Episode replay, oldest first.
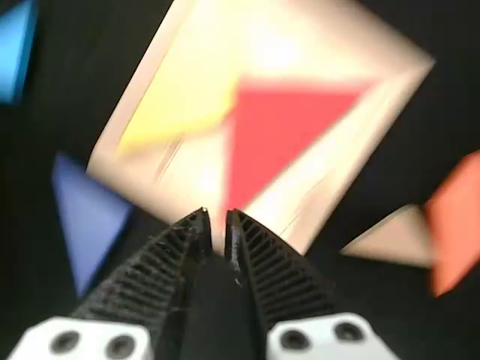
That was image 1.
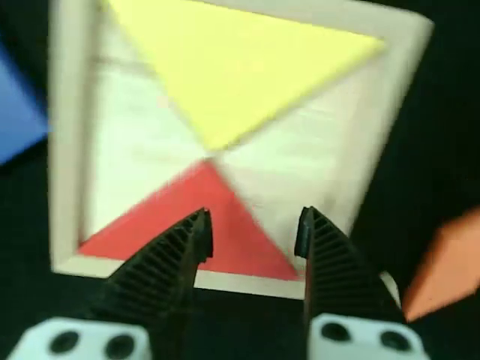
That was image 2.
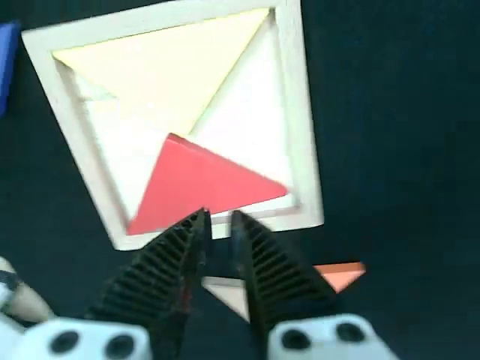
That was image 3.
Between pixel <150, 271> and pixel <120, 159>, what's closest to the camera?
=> pixel <150, 271>
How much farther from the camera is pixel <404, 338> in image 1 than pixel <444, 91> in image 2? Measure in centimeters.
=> 5.1 cm
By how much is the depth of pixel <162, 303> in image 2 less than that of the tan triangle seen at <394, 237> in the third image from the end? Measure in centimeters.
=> 9.0 cm
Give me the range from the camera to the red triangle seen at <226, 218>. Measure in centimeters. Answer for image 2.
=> 14.4 cm
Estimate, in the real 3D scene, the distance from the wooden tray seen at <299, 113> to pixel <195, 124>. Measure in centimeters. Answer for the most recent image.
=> 5.1 cm
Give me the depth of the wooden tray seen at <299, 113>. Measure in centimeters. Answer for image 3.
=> 16.3 cm
